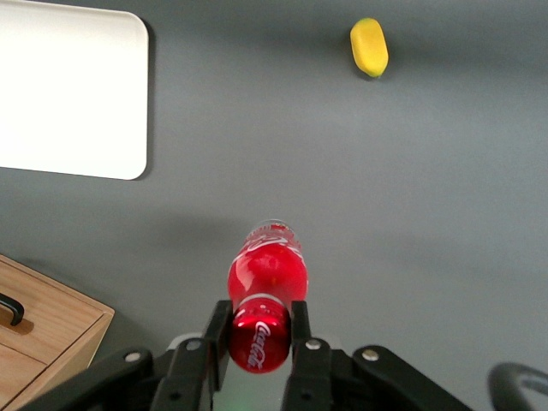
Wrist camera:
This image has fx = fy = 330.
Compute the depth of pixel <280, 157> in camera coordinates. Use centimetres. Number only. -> 56.8
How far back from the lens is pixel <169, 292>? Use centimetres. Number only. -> 62.2
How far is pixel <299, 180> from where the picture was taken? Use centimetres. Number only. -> 57.6
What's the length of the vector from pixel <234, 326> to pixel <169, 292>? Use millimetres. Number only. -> 537
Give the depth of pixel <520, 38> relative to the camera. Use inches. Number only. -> 20.7
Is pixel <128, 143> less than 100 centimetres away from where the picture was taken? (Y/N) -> Y
